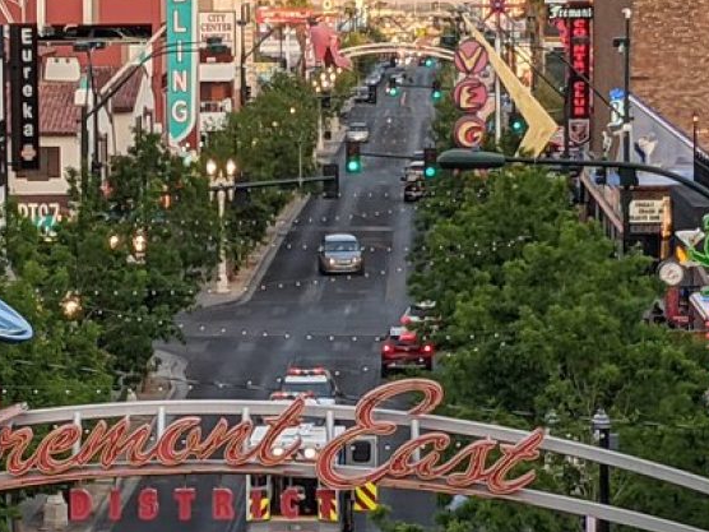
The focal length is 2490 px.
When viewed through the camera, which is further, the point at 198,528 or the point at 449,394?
the point at 198,528

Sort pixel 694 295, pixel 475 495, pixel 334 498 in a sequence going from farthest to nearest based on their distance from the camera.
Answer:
pixel 694 295
pixel 334 498
pixel 475 495

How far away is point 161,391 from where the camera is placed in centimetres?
6793

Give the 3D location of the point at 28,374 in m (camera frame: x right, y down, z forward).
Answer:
(-5.61, 1.86, 42.74)

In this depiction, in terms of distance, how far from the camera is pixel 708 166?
242 ft

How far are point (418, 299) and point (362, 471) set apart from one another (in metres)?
34.5

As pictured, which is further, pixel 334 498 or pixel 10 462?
pixel 334 498

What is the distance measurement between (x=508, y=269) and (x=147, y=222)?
23506mm

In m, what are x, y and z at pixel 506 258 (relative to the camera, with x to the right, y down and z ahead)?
(3.68, -0.18, 60.33)

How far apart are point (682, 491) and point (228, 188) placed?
1050 inches

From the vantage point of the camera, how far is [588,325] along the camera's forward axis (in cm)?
3841

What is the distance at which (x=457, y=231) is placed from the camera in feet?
200

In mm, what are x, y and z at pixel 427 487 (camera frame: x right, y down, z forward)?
(854, 2586, 29041)

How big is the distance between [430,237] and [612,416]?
29.6 m

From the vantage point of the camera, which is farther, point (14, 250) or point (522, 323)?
point (14, 250)

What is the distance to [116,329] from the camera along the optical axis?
58.9 meters

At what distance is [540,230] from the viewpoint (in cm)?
5942

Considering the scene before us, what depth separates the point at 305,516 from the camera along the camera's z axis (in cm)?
4964

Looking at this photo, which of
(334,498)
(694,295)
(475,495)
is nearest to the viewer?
(475,495)

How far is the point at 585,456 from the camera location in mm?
28291

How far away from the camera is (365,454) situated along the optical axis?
4787cm

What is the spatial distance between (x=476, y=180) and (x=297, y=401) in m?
47.7

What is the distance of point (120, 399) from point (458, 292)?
30.3ft
